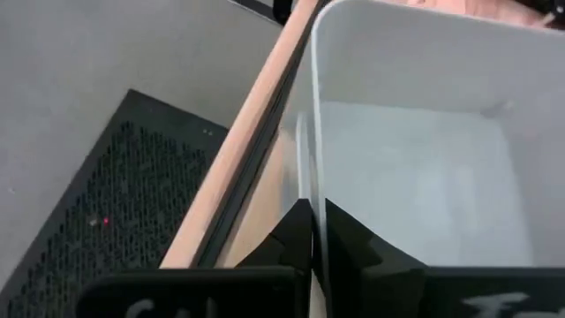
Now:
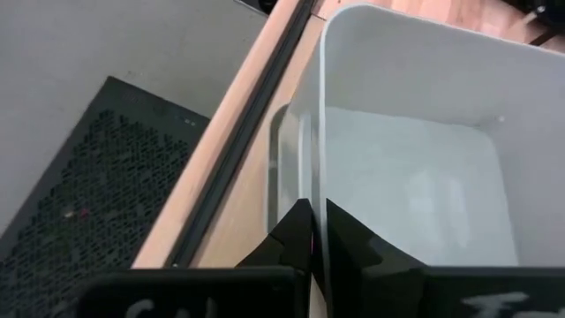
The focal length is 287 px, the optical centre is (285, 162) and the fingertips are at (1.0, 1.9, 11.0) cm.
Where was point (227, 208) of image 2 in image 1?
[247, 215]
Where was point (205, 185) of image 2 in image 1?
[225, 193]
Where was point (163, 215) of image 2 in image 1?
[185, 223]
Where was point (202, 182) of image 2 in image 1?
[222, 190]
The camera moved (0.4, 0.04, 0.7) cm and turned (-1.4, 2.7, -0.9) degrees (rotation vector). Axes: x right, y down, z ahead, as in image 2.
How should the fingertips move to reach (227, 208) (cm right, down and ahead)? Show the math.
Match in image 1: (247, 215)
Lens distortion: small
Corrected for the turn = (247, 215) rotated by (1.4, -2.7, 0.9) degrees = (233, 207)
Disparity in x = 233 - 227 = 6 px, too small to triangulate
Estimated depth ≈ 24.4 cm
Right of the camera = (x - centre x) · depth / focal length = (227 - 285) · 24.4 / 287 = -4.9 cm
Down from the camera = (y - centre y) · depth / focal length = (208 - 162) · 24.4 / 287 = 3.9 cm
Offset = (right, down, depth) - fingertips = (-4.9, 3.9, 24.4) - (1.0, 1.9, 11.0) = (-5.9, 2.0, 13.4) cm
Between the fingers? no
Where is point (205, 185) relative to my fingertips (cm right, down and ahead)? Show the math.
Match in image 1: (225, 193)
Lens distortion: small
Corrected for the turn = (225, 193) rotated by (1.4, -2.7, 0.9) degrees = (210, 185)
Disparity in x = 210 - 205 = 5 px, too small to triangulate
Estimated depth ≈ 26.9 cm
Right of the camera = (x - centre x) · depth / focal length = (205 - 285) · 26.9 / 287 = -7.5 cm
Down from the camera = (y - centre y) · depth / focal length = (185 - 162) · 26.9 / 287 = 2.2 cm
Offset = (right, down, depth) - fingertips = (-7.5, 2.2, 26.9) - (1.0, 1.9, 11.0) = (-8.5, 0.3, 15.9) cm
Between the fingers? no
